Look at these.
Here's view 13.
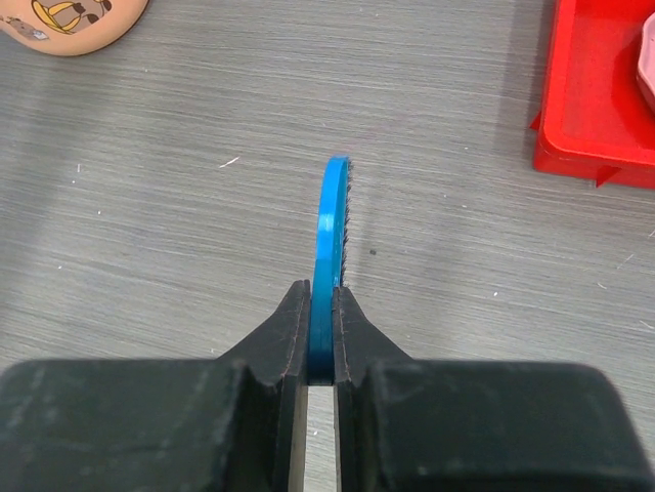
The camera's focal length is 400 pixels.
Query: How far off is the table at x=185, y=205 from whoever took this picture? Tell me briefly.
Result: 43.8cm or so.
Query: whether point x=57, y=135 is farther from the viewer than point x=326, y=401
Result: yes
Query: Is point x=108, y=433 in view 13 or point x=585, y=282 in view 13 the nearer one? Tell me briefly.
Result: Point x=108, y=433 in view 13 is closer to the camera.
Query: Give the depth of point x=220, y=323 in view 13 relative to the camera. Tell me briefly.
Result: Looks like 40.1cm.
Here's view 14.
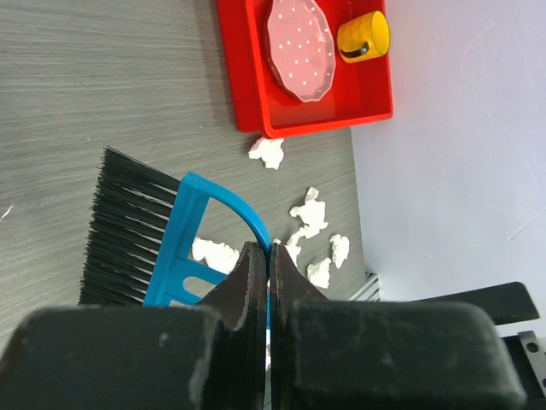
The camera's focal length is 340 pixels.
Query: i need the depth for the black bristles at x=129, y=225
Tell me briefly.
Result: I'd estimate 14.7cm.
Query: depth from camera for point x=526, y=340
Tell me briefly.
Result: 20.8cm, roughly.
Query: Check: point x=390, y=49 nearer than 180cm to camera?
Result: yes
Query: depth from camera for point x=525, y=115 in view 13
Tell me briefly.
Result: 41.5cm, roughly.
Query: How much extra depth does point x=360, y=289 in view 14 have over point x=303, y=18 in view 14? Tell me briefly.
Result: 23.1cm.
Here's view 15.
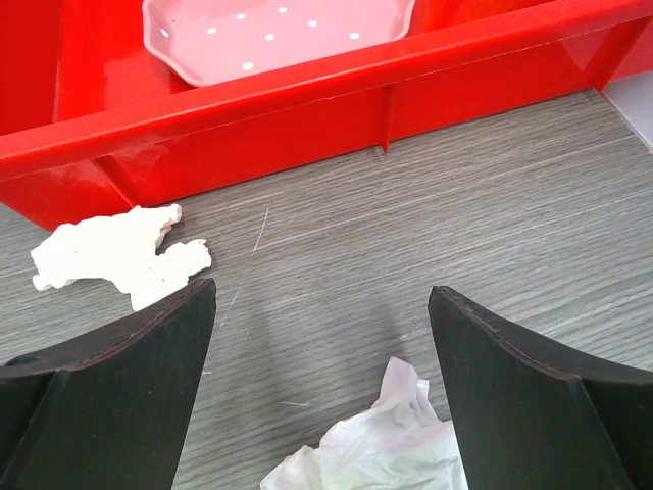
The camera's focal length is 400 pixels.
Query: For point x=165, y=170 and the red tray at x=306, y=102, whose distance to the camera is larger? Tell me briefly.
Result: Point x=165, y=170 is the farther one.
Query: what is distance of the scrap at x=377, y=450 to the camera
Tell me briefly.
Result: Depth: 15.4cm.
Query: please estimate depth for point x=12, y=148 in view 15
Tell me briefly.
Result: 15.8cm from the camera.
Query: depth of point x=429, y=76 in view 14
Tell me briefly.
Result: About 70.2cm from the camera.
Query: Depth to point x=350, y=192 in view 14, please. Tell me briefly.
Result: 79.4cm or so.
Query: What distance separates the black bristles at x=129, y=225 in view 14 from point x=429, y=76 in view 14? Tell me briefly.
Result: About 73.7cm.
